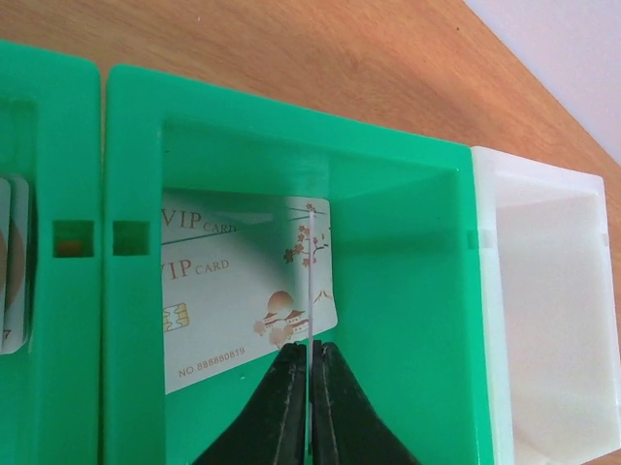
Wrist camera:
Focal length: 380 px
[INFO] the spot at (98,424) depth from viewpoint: 2.7 inches
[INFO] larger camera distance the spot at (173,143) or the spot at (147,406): the spot at (173,143)
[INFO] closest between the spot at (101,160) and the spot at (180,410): the spot at (101,160)
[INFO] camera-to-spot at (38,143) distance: 2.7 inches
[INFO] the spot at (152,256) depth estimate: 3.0 inches
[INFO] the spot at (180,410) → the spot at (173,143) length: 4.2 inches
